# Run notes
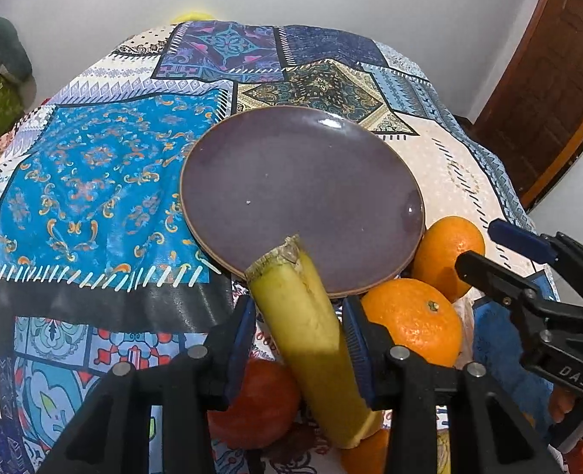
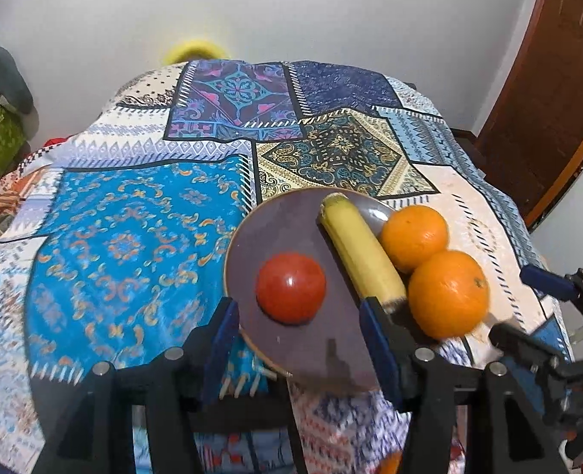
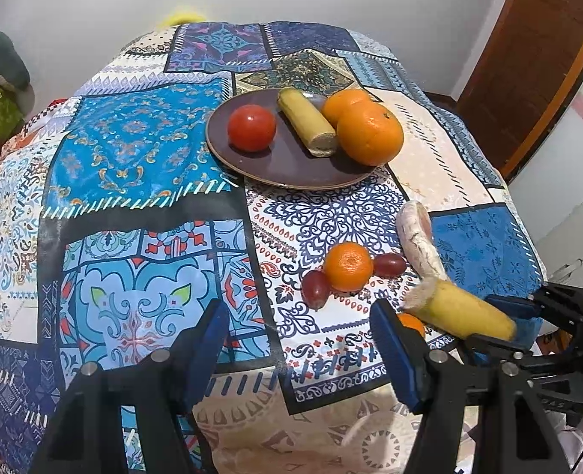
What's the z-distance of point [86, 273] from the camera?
Roughly 165 mm from the viewpoint.
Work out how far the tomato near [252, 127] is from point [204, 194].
Straight line: 78 mm.
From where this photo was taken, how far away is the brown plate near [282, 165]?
Approximately 257 mm.
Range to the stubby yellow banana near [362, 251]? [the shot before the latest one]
It's 201 mm away.
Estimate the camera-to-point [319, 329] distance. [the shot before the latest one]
188 mm, roughly.
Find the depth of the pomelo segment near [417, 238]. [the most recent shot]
207 mm from the camera.
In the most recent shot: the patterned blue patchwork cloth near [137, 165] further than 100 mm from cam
yes
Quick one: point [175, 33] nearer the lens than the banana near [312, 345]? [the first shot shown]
no
